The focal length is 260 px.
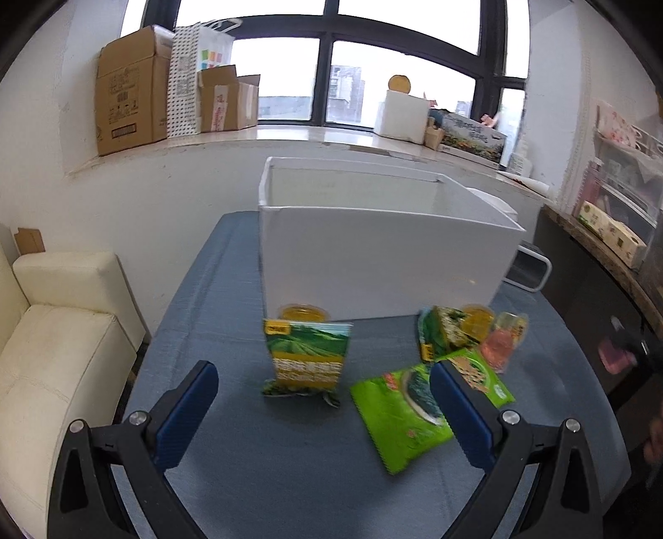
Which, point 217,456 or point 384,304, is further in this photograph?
point 384,304

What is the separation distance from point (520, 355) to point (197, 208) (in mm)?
635

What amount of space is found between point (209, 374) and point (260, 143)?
0.47 meters

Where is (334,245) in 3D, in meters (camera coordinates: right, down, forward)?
(0.003, -0.019, 0.203)

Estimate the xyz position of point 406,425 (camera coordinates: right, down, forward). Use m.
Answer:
(0.054, 0.110, 0.154)

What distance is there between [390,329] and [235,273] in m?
0.19

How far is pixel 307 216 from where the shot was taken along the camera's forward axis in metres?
0.18

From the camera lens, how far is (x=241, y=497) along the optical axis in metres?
0.11

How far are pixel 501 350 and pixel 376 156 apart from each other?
1.388 ft

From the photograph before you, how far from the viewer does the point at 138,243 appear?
0.53 metres

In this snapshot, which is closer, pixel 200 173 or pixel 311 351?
pixel 311 351

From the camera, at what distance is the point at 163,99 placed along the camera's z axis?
0.51 metres

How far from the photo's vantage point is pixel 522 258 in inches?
13.07

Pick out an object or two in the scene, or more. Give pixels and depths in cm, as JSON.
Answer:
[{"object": "orange jelly cup", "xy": [477, 320], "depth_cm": 23.6}, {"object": "crumpled green packet", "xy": [444, 333], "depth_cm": 22.0}, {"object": "white box", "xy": [385, 266], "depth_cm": 22.4}, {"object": "blue table", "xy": [230, 316], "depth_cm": 24.2}, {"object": "pink cup", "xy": [504, 341], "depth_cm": 21.7}]

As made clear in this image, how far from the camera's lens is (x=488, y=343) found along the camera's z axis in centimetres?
22.4

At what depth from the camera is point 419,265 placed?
231 millimetres

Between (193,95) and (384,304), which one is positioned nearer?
(384,304)

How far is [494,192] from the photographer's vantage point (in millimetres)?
543
